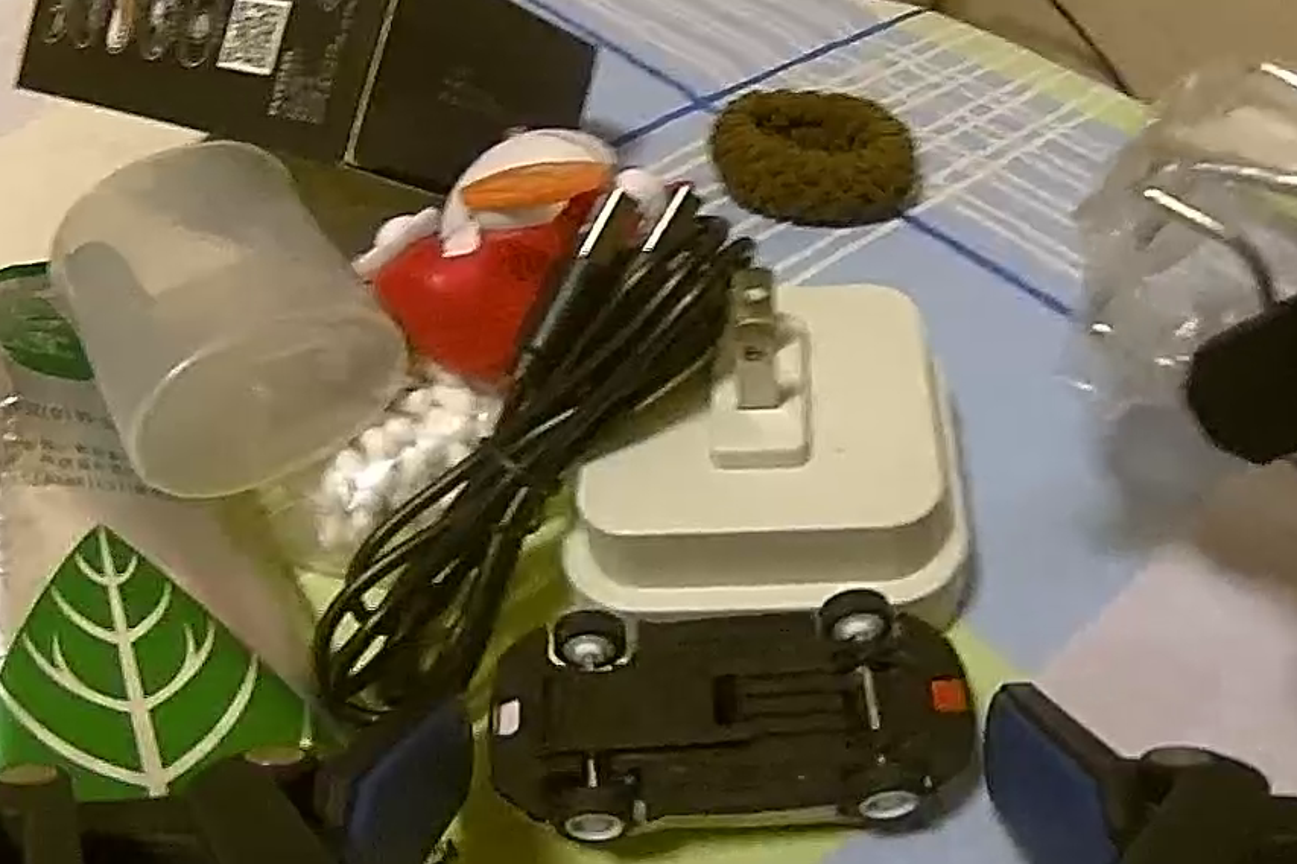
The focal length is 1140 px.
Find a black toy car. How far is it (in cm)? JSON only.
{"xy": [732, 724], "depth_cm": 15.2}
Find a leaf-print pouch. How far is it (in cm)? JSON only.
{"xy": [46, 555], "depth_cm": 14.5}
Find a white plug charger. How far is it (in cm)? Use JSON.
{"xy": [779, 449], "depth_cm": 16.9}
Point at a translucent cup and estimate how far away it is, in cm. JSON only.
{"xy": [216, 314], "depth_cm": 17.6}
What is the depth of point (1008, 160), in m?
0.27
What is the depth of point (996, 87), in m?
0.30
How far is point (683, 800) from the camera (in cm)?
14.8
